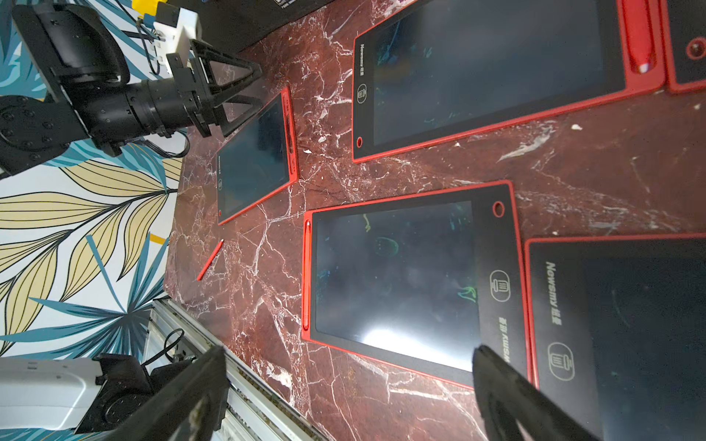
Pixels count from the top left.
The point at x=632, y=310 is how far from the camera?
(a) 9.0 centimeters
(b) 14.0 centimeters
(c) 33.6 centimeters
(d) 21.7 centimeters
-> (b) 14.0 centimeters
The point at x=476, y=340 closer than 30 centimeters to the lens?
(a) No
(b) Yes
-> (b) Yes
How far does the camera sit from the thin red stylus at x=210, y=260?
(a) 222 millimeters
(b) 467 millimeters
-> (b) 467 millimeters
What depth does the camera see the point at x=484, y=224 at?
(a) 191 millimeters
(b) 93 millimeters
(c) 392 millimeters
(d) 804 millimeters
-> (a) 191 millimeters
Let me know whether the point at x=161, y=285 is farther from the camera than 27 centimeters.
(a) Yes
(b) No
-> (a) Yes
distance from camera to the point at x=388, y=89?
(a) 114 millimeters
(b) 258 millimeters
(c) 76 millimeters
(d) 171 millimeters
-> (b) 258 millimeters
